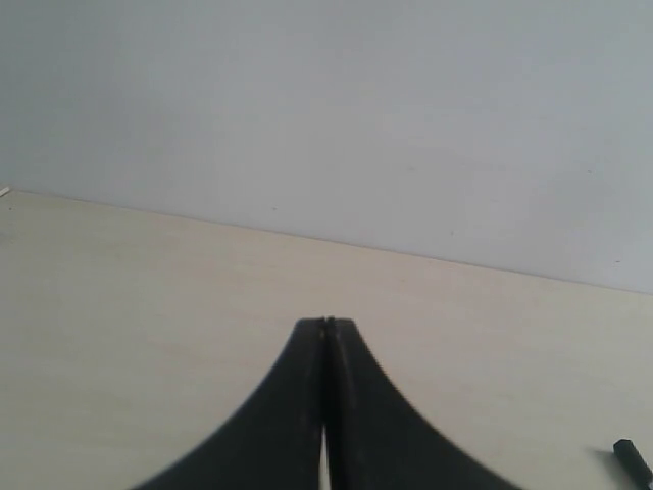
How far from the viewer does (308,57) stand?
0.58 m

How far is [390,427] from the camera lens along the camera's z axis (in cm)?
7.4

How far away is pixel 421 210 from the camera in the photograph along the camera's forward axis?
26.43 inches

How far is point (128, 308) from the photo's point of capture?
1.597ft

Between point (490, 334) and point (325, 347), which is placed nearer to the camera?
point (325, 347)

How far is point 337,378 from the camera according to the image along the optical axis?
8.9 centimetres

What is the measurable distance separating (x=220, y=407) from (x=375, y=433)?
1.142ft

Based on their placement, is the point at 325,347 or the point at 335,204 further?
the point at 335,204

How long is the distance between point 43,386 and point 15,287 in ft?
0.50

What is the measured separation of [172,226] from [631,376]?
1.821ft

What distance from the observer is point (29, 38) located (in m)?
0.58

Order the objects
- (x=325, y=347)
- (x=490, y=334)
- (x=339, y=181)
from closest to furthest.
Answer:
(x=325, y=347)
(x=490, y=334)
(x=339, y=181)

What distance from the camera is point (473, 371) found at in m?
0.48

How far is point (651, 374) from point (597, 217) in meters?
0.22

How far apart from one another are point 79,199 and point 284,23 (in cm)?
36.5

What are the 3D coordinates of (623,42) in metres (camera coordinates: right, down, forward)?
(0.330, -0.199, 0.560)

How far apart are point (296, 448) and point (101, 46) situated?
0.62 meters

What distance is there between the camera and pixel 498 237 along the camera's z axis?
2.250ft

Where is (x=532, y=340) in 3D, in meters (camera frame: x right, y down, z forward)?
(0.224, 0.128, 0.547)

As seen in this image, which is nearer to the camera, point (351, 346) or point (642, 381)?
point (351, 346)

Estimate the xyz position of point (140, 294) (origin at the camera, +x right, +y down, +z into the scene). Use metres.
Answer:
(-0.187, 0.073, 0.512)

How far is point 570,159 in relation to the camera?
24.76 inches

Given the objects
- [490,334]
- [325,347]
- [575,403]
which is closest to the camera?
[325,347]
